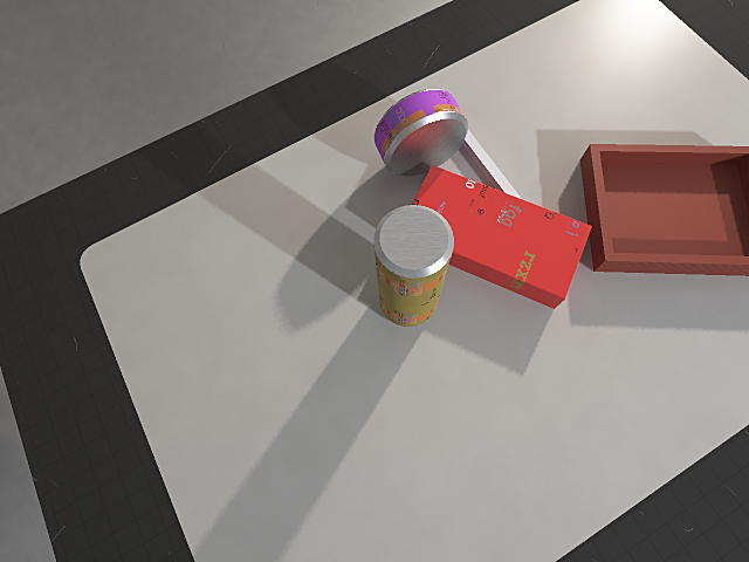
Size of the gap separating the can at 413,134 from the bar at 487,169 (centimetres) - 1.5 centimeters
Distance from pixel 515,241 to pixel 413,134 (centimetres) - 13.0 centimeters
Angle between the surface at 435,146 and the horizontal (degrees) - 90°
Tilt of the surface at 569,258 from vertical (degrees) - 90°
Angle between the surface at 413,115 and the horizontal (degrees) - 16°
